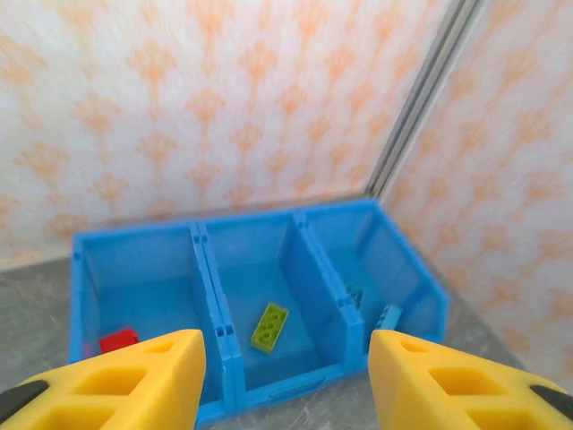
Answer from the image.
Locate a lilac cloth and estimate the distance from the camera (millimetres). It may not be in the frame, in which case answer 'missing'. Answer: missing
